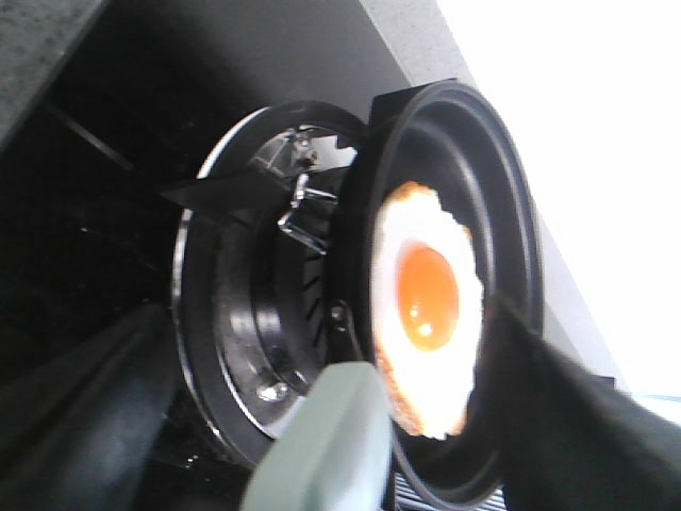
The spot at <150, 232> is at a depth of 19.1 centimeters.
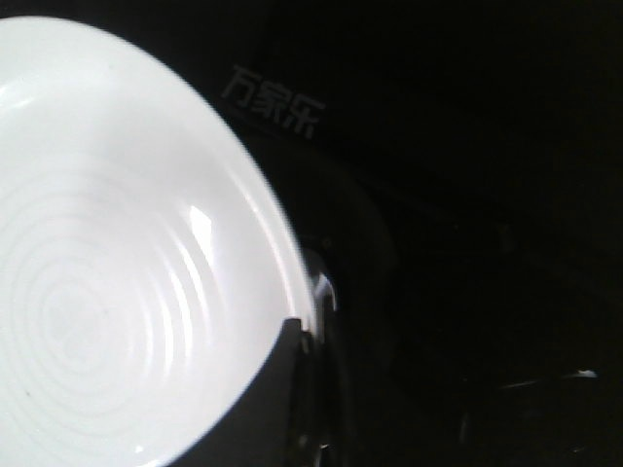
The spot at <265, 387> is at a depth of 7.6 centimeters.
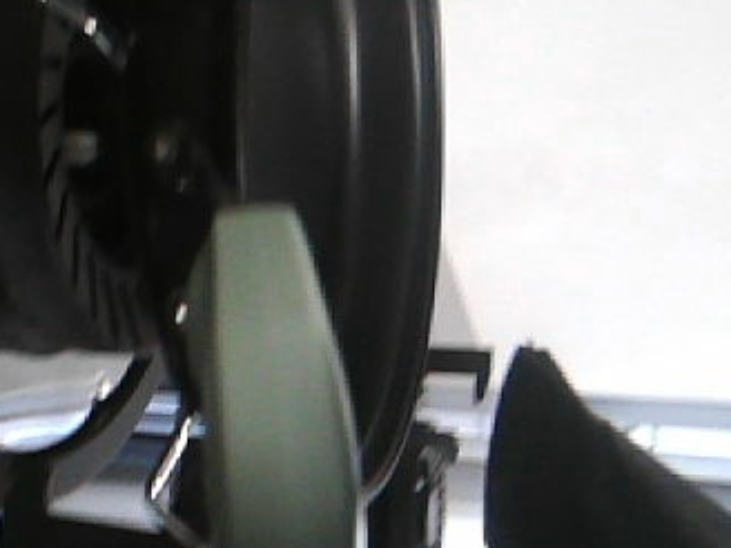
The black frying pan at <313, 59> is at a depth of 29.5 centimeters.
